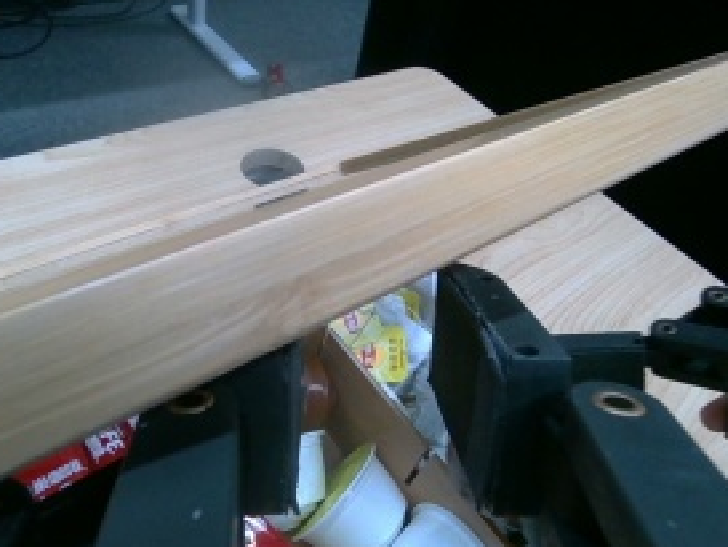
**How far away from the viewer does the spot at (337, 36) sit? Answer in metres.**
2.08

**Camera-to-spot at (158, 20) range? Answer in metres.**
1.91

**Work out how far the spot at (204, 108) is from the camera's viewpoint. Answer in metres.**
1.61

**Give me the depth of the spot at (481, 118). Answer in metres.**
0.57

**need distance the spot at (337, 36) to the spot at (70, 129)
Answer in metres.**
1.05

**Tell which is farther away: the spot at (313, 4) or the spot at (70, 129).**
spot at (313, 4)

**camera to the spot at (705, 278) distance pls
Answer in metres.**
0.47

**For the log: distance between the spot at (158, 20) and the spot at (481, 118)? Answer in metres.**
1.72

